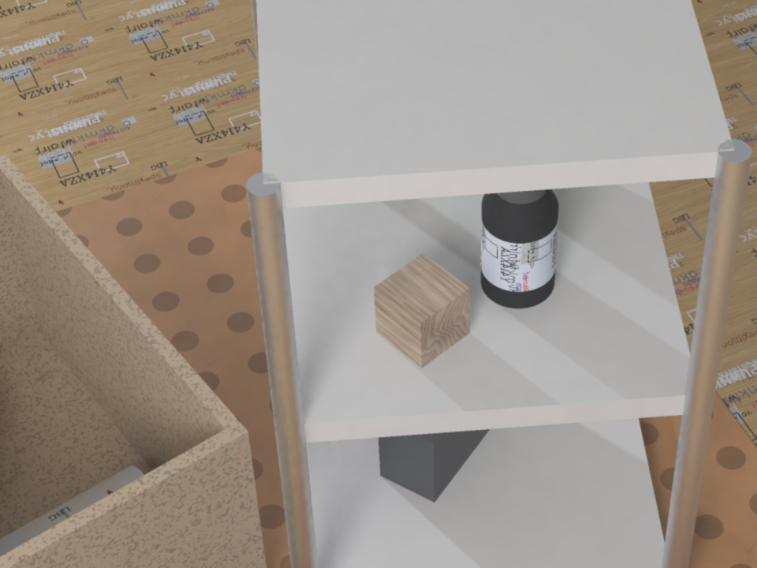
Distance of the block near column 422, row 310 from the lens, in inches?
41.5
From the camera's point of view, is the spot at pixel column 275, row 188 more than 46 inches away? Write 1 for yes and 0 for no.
0
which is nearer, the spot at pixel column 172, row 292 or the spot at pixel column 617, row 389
spot at pixel column 617, row 389
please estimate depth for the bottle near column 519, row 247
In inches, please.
42.0
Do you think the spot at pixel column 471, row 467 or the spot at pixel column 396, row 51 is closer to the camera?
spot at pixel column 396, row 51
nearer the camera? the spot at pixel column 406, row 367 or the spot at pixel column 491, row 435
spot at pixel column 406, row 367
